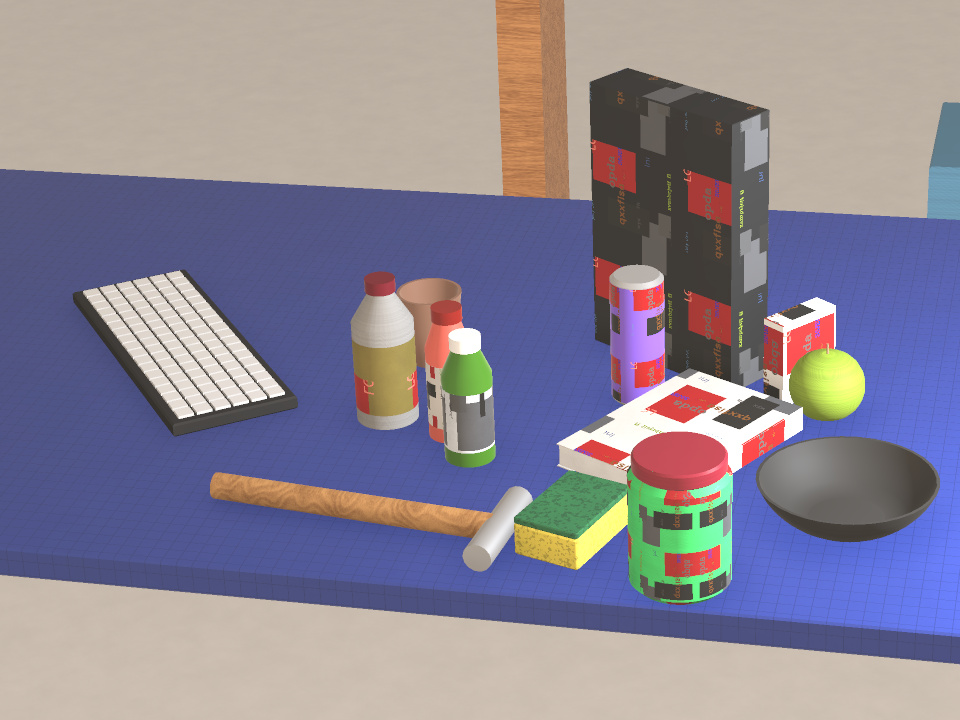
1. When you look at this photo, can you tell me which of the two, the jar at <679, 518> or the book at <686, 410>, is positioned farther away from the camera that took it?
book
2. When you look at this photo, can you tell me which of the two, the spot at <817, 262> or the spot at <818, 415>, is positioned farther away from the camera that took it?
spot at <817, 262>
3. When you look at this photo, can you tell me which of the two, the spot at <773, 227> or the bowl at <847, 487>, is positioned farther away from the camera that took it?
spot at <773, 227>
4. Give me the depth of the spot at <674, 427>. Measure in meters. Leave out the unit.
2.37
5. The spot at <644, 241> — depth, in meters? Leave out the unit.
2.49
